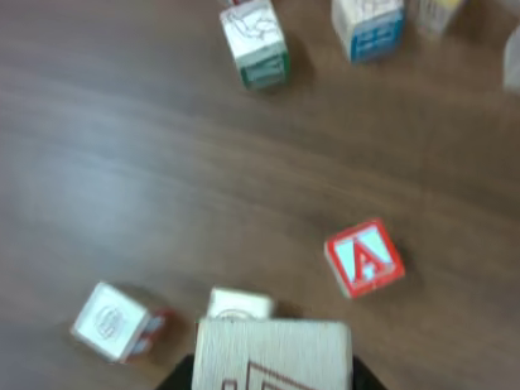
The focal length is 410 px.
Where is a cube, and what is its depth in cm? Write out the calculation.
Position in the image: (364, 258)
Edges: (350, 227), (377, 288)
Span in the image = √((377 - 350)² + (288 - 227)²) = 67 px
Real span ≈ 3.2 cm
Depth = focal length × real span / span in the image = 410 × 3.2 / 67 = 19.6 cm
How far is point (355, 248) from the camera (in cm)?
19.9
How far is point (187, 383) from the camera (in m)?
0.08
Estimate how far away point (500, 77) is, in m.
0.24
